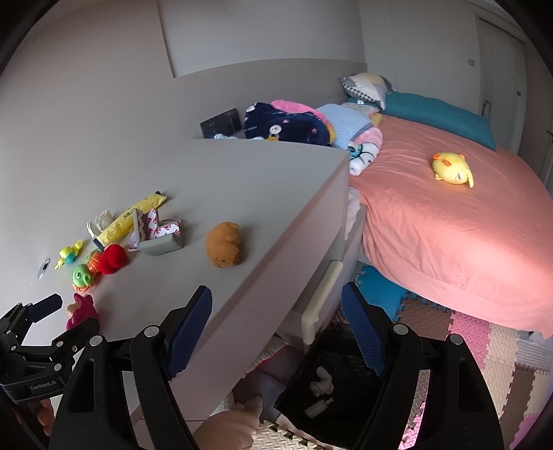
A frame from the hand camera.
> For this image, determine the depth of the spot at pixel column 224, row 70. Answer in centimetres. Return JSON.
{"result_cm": 57.4}
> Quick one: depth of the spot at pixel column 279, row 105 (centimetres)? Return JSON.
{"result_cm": 65.6}
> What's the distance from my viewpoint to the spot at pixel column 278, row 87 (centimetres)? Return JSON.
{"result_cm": 83.0}
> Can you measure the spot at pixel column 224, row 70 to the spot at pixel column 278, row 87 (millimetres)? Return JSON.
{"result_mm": 341}
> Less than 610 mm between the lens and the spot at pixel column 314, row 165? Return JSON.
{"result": true}
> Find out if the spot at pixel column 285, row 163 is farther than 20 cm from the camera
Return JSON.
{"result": true}
